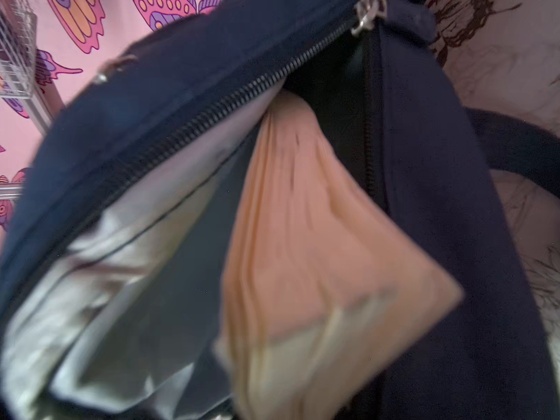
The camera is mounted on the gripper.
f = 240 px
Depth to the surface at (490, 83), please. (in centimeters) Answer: 14
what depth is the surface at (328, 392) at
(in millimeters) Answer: 54
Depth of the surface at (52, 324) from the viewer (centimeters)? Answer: 6
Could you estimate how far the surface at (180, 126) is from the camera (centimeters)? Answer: 6
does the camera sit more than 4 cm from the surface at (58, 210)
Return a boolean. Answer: True
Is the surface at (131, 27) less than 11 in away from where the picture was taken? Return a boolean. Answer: False
